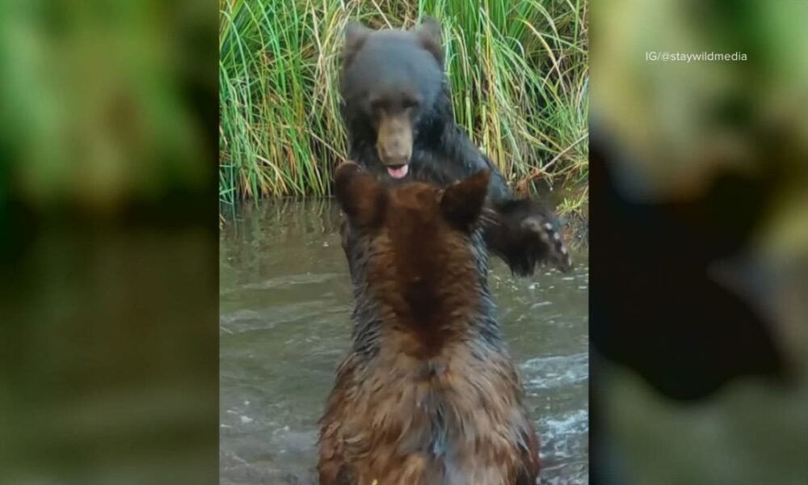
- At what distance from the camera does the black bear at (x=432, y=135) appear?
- 2.78 meters.
